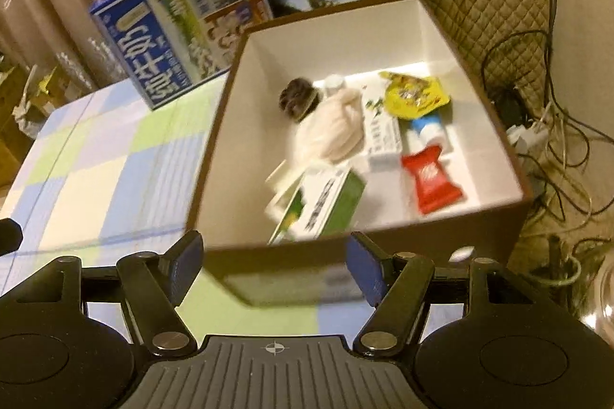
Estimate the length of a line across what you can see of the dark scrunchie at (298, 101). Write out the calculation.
Physical size ~ 5.1 cm
Edges: (284, 111), (313, 85)
Size in the image = sqrt((313 - 284)**2 + (111 - 85)**2) = 39 px
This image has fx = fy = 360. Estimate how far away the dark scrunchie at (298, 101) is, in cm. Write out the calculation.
Depth = focal length * physical size / size in the image = 360 * 5.1 / 39 = 47.1 cm
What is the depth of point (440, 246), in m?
0.218
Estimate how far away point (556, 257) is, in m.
0.383
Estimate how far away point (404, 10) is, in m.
0.433
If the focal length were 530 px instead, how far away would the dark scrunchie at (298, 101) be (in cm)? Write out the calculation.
Depth = focal length * physical size / size in the image = 530 * 5.1 / 39 = 69.3 cm
